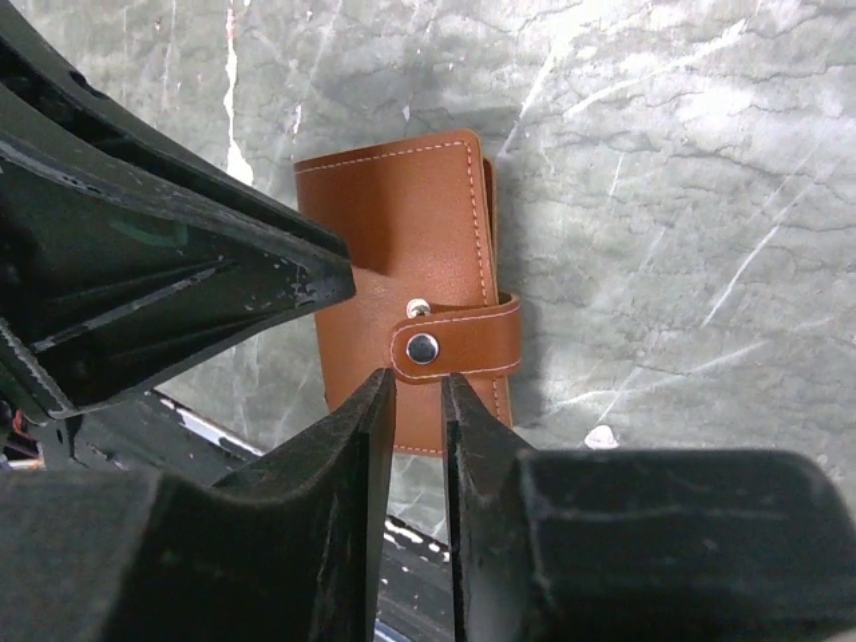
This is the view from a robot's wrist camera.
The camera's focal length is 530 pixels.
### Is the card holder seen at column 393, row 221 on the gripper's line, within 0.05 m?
yep

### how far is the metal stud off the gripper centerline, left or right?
left 0.003 m

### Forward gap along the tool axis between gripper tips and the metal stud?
0.025 m

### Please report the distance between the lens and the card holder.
0.162 m

